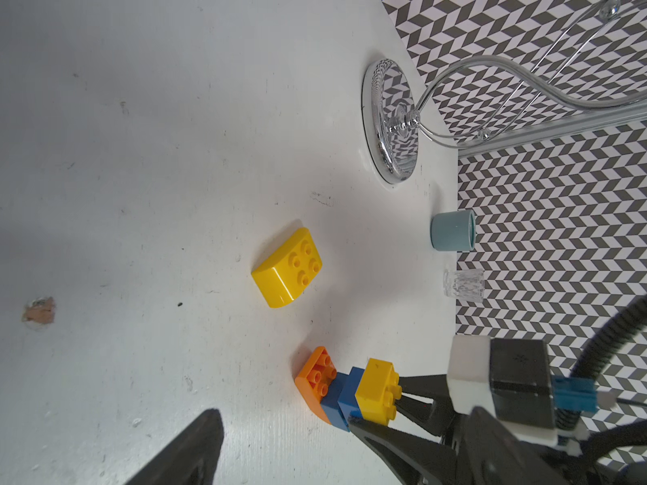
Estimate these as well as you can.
Question: how far between the table at (129,189) and the spot at (347,64)
Report lengths in cm. Just the number.
Answer: 29.1

Question: What depth does the camera see the table at (129,189) at? Report lengths in cm. Just the number.
Answer: 14.7

Question: What depth would a depth sensor at the camera report for the spot at (570,275)? Report lengths in cm. Just the number.
Answer: 62.6

Question: What is the distance between the camera and the spot at (223,392)? Report lengths in cm. Just the number.
Answer: 18.2

Question: What is the distance between the camera and the spot at (71,307)? Report lengths in cm. Just the number.
Answer: 12.5

